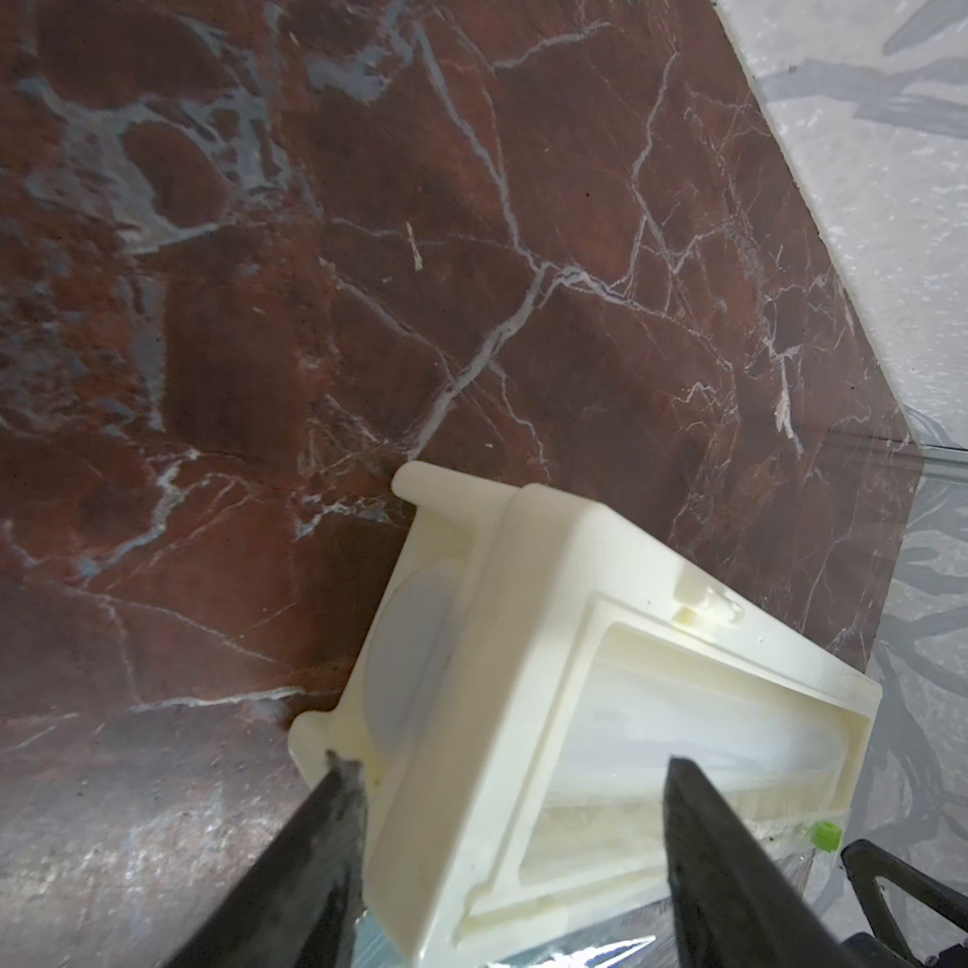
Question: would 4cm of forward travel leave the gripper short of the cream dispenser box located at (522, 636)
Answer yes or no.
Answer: no

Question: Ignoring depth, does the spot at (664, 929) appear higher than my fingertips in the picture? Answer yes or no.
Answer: no

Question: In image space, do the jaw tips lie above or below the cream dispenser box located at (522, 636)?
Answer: below

